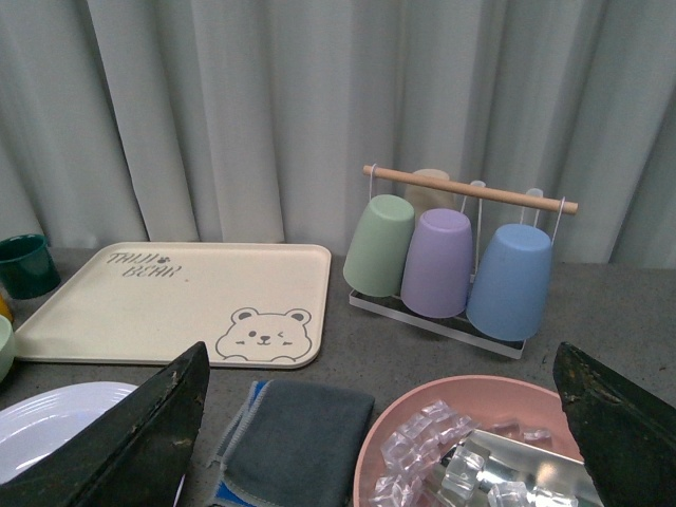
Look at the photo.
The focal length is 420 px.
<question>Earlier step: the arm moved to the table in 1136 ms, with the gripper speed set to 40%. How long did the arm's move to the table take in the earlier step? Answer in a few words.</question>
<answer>1136 ms</answer>
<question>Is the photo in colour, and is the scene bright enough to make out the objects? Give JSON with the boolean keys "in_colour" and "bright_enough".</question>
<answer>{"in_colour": true, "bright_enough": true}</answer>
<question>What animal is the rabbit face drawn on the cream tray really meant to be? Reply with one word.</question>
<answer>Bear</answer>
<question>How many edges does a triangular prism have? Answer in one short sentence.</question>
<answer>A triangular prism has nine edges.</answer>
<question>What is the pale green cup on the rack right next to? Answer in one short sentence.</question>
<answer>The pale green cup is next to a purple cup.</answer>
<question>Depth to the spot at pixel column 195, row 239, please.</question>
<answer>717 mm.</answer>
